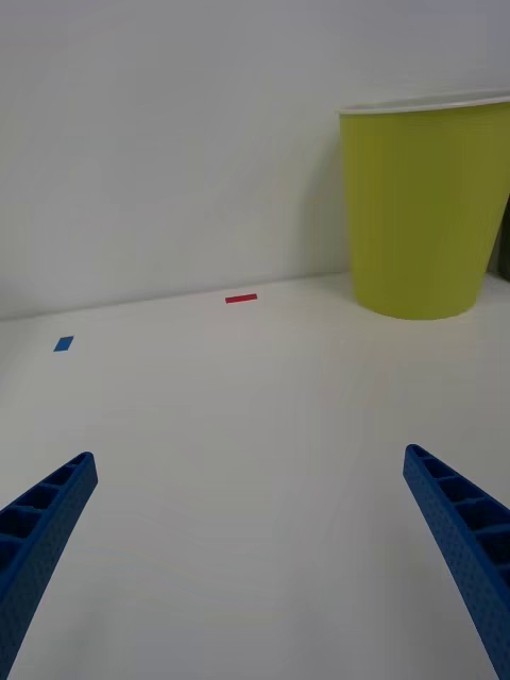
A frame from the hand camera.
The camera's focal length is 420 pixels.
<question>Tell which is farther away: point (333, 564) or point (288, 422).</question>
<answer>point (288, 422)</answer>
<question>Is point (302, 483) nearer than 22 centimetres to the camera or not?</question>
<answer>no</answer>
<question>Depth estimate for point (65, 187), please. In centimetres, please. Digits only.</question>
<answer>53.9</answer>
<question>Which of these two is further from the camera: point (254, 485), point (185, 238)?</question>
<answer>point (185, 238)</answer>
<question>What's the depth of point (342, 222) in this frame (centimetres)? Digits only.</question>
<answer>61.0</answer>
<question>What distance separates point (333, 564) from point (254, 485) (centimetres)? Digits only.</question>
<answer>8.2</answer>
